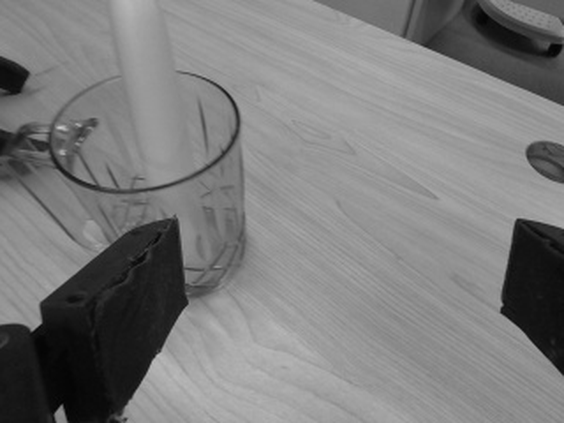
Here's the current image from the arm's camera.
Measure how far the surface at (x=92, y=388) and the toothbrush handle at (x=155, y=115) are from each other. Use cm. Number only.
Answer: 13.1
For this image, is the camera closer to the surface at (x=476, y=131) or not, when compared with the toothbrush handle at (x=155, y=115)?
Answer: No
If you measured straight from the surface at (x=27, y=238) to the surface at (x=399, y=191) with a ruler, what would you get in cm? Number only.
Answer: 24.6
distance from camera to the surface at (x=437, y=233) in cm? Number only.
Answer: 25.4
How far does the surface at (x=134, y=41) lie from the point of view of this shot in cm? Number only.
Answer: 15.9
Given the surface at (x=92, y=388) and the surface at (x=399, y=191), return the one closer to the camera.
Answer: surface at (x=92, y=388)
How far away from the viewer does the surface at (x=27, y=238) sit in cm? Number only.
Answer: 24.8
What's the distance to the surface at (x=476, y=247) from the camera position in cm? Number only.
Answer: 24.7
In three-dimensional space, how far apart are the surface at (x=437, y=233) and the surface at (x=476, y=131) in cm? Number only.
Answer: 12.3
